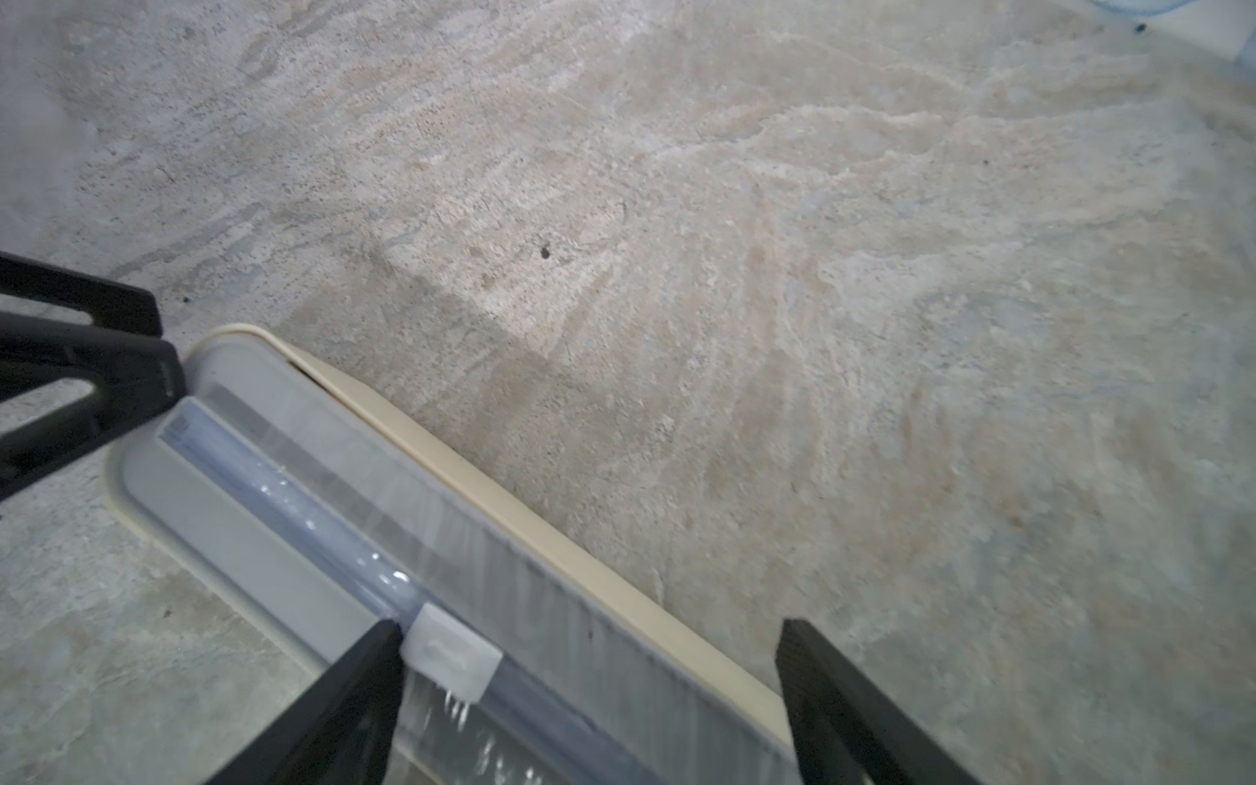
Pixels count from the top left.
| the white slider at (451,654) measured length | 0.02 m |
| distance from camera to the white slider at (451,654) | 0.10 m |
